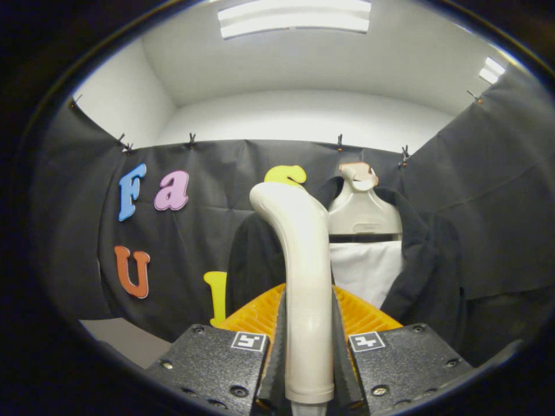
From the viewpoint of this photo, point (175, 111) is 59.2 in away.
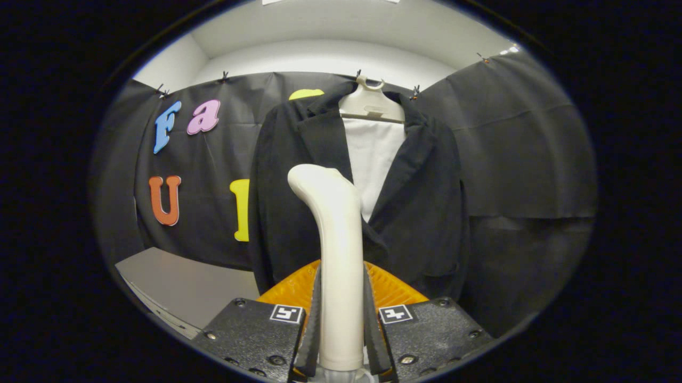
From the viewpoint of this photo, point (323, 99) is 10.1 in away.
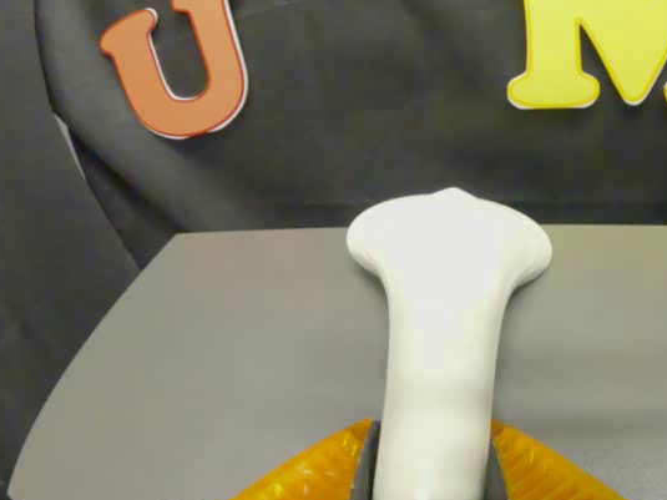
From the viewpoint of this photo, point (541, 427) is 5.6 in away.
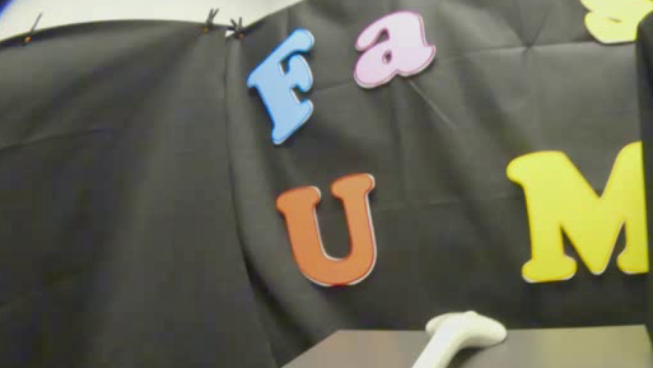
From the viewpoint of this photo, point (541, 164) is 30.9 in away.
